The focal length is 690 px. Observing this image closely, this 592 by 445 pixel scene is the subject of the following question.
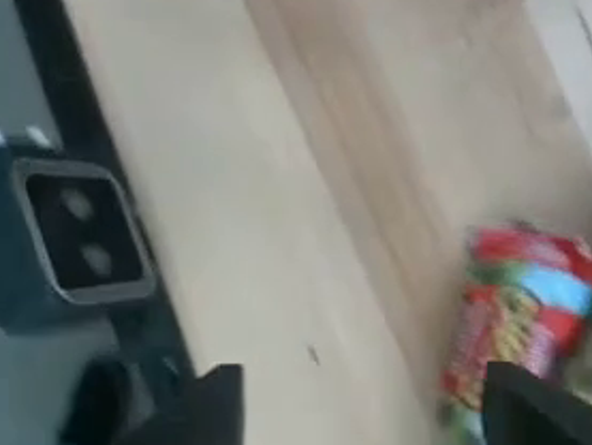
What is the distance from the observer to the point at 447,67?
0.207 metres

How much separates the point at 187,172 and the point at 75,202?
40 millimetres

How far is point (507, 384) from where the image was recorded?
0.095 meters

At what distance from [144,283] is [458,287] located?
0.324ft

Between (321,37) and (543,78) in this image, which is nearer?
(543,78)

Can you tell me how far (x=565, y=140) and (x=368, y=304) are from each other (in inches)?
2.89

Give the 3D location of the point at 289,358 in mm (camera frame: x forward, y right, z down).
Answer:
(222, -2, 44)

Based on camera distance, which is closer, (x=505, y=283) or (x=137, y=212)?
(x=505, y=283)

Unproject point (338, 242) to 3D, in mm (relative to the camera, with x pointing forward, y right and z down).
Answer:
(217, 13, 7)

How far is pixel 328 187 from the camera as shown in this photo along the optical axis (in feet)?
0.718

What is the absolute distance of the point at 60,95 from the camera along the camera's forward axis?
0.259 metres

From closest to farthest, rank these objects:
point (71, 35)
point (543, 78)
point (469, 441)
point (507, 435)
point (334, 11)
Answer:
1. point (507, 435)
2. point (469, 441)
3. point (543, 78)
4. point (334, 11)
5. point (71, 35)

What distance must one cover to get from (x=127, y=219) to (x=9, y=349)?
1.233 metres

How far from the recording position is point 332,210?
0.715 feet

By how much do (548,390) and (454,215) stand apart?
4.53 inches

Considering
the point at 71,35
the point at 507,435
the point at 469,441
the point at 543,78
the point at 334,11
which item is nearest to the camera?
the point at 507,435

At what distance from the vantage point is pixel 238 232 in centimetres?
23.0

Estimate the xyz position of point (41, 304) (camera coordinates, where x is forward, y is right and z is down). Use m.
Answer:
(0.195, -0.071, 0.023)

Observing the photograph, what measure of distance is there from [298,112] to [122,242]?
0.228 feet

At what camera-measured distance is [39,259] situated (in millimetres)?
194

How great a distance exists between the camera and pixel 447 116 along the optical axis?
206 mm

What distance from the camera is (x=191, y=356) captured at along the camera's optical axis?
0.235 metres

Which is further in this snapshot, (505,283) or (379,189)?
(379,189)
